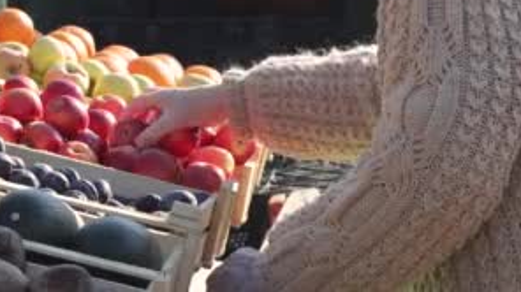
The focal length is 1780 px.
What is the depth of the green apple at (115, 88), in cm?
538.3
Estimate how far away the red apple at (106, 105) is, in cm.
496.5
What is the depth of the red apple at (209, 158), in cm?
456.2
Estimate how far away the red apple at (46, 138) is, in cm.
460.5
